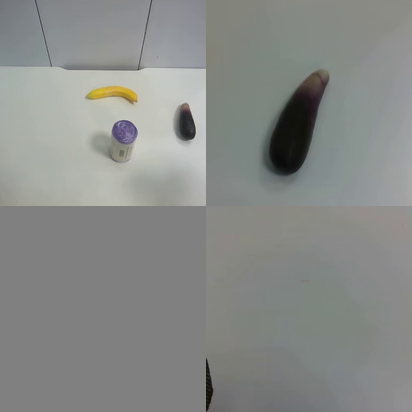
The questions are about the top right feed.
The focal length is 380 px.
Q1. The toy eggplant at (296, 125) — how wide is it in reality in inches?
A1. approximately 1.6 inches

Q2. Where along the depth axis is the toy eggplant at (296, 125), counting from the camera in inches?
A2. approximately 16.2 inches

